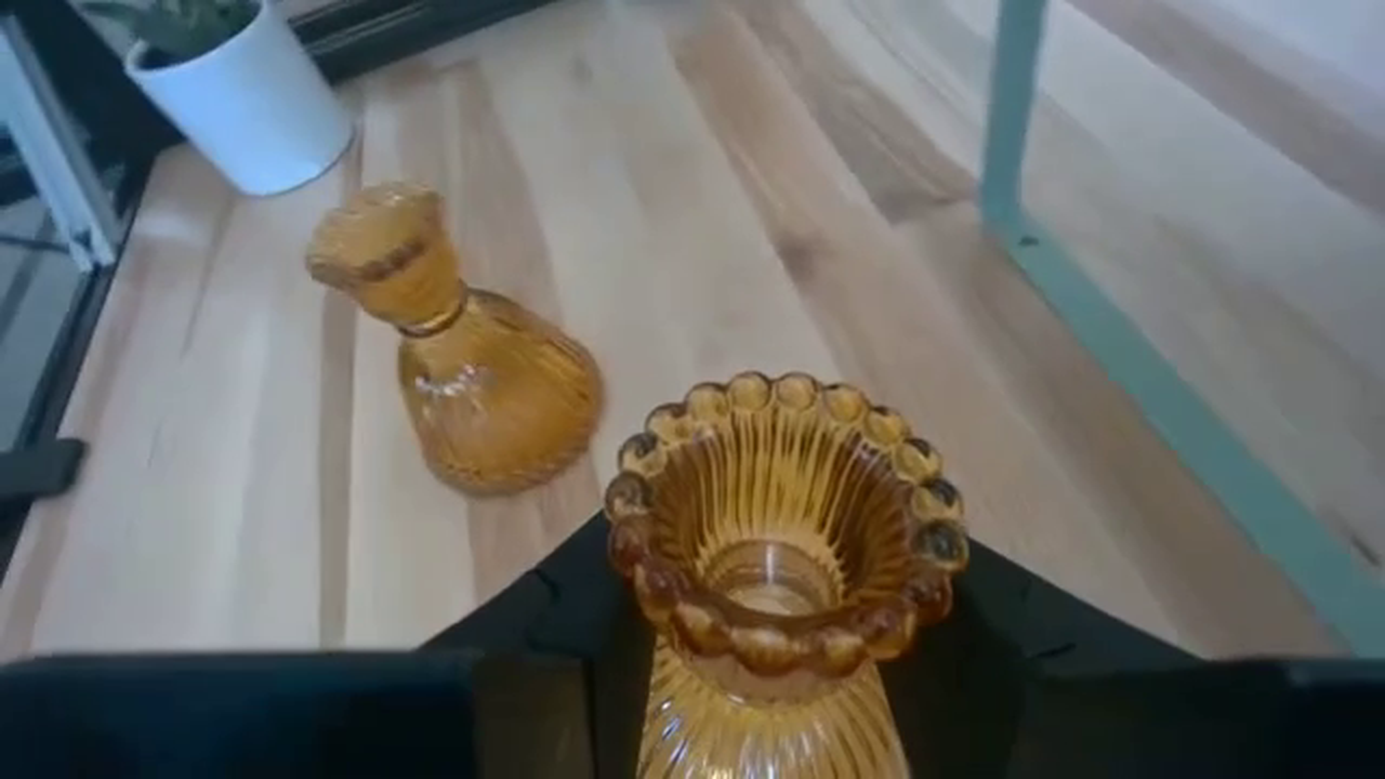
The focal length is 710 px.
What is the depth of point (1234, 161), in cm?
24.7
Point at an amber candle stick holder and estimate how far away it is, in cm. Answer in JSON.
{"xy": [786, 505], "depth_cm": 9.6}
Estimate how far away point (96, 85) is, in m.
0.407
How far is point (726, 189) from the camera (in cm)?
29.9
